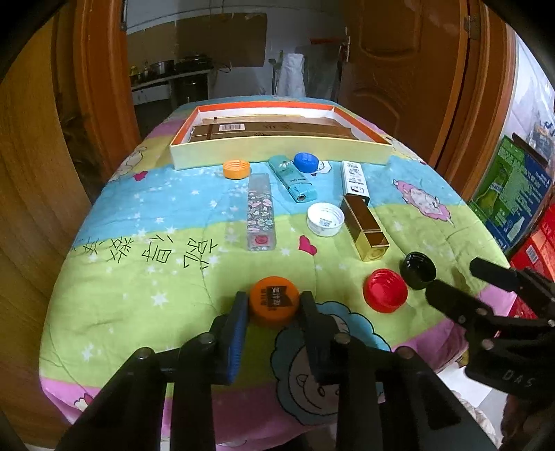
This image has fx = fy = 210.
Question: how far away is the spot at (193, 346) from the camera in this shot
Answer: 0.070 m.

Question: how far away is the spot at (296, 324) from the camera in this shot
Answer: 0.121 m.

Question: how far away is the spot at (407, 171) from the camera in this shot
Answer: 0.273 m.

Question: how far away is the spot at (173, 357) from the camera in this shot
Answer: 0.067 m.

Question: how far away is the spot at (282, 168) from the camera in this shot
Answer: 0.223 m.

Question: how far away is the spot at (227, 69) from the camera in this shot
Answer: 1.547 m.

